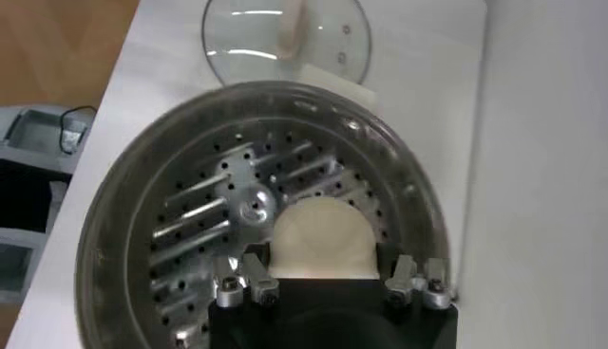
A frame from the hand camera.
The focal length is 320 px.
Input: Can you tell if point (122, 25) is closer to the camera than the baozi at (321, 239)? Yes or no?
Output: no
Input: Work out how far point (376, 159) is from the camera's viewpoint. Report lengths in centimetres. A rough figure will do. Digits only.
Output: 33
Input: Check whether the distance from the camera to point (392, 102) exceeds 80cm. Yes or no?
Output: no
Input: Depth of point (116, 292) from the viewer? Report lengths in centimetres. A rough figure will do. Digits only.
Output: 27
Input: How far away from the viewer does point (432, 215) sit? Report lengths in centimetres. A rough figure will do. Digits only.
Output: 28
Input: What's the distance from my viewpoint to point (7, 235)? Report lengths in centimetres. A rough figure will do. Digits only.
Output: 84
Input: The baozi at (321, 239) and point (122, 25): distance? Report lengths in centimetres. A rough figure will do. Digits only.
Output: 138
